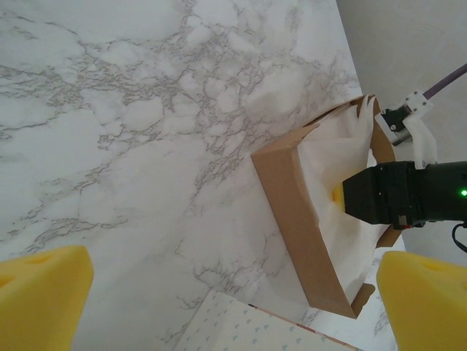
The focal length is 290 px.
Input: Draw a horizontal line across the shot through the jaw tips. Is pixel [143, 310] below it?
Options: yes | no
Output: yes
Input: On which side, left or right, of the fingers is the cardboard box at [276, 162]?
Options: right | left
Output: right
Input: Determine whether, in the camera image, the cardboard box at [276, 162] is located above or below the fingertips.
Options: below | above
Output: above
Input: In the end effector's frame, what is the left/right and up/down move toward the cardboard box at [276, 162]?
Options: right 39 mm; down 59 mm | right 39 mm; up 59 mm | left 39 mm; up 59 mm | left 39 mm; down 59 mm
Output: right 39 mm; down 59 mm
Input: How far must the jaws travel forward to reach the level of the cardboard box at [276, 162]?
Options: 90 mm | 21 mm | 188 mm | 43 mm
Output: 188 mm
